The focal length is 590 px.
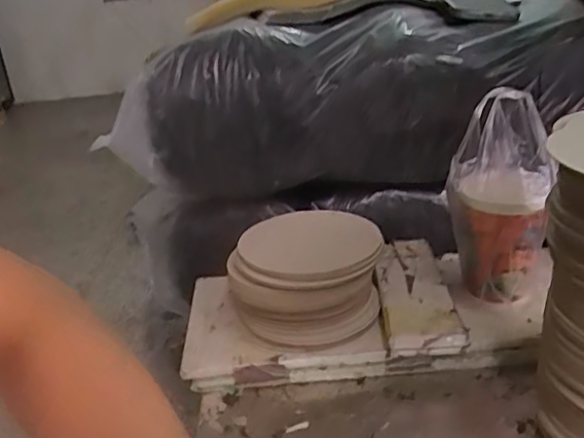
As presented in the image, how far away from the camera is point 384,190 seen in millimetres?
737

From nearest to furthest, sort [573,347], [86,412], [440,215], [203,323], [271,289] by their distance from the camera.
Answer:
[86,412], [573,347], [271,289], [203,323], [440,215]

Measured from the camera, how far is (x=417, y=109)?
23.85 inches

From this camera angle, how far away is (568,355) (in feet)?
1.392

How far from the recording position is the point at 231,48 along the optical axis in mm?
657

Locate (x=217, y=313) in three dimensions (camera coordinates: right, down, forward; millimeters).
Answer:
(-79, 100, 631)

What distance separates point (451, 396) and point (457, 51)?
32.8 centimetres

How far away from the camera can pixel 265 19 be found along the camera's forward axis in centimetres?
69.0

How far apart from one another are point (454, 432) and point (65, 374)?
33.7 cm

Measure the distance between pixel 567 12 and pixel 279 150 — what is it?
315 millimetres

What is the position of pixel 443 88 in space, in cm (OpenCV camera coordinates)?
(15.4, -13.2, 60.0)

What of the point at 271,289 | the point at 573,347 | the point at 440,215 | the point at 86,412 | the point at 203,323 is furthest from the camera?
the point at 440,215

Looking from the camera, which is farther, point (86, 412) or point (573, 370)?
point (573, 370)

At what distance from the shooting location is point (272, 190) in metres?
0.693

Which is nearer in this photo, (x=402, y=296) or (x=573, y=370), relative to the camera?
(x=573, y=370)

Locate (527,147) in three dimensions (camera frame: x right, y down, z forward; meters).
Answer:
(0.237, -0.072, 0.594)

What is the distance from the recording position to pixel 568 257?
38.9 centimetres

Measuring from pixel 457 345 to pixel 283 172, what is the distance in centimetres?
26.4

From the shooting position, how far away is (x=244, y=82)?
64.7 cm

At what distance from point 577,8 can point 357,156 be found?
0.266 meters

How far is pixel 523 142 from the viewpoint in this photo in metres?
0.587

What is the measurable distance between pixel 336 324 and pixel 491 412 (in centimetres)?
15.6
